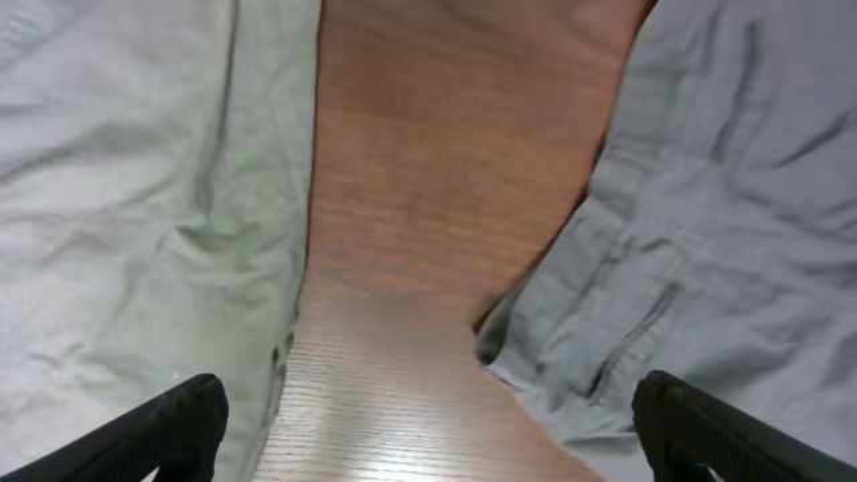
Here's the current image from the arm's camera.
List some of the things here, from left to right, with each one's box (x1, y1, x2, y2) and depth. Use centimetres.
- light gray-green cloth: [0, 0, 320, 482], 27.6 cm
- gray cloth: [478, 0, 857, 481], 37.7 cm

